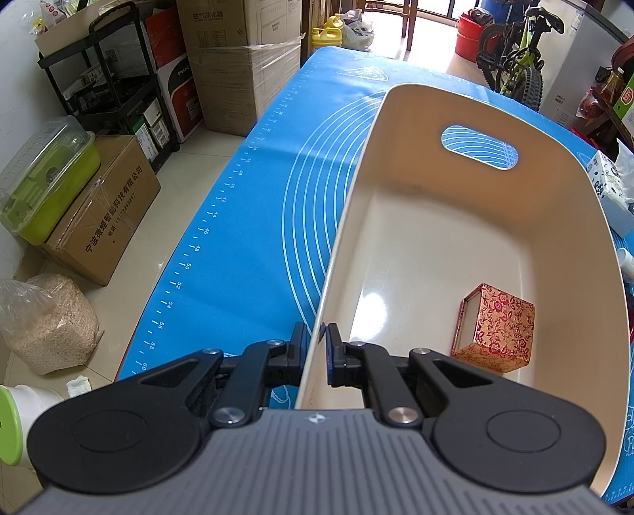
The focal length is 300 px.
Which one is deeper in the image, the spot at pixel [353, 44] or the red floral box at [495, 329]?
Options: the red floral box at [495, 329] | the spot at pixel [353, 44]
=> the spot at pixel [353, 44]
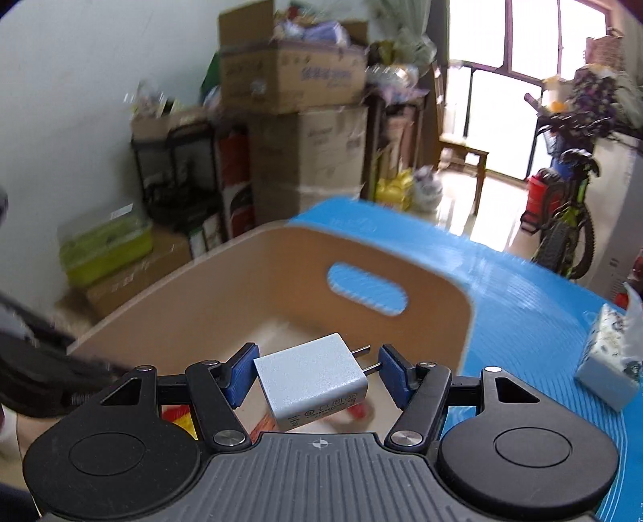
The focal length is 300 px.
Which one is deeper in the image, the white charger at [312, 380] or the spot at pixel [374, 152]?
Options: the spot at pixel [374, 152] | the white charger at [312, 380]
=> the spot at pixel [374, 152]
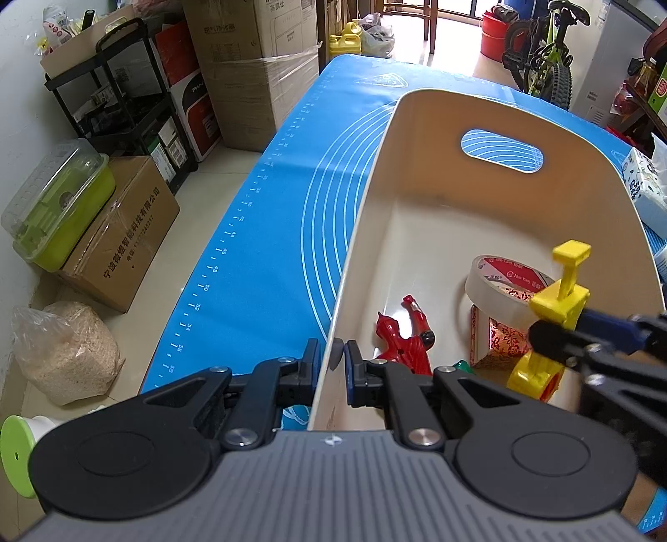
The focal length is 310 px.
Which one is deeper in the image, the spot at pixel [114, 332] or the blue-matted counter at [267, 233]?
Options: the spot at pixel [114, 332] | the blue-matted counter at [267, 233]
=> the spot at pixel [114, 332]
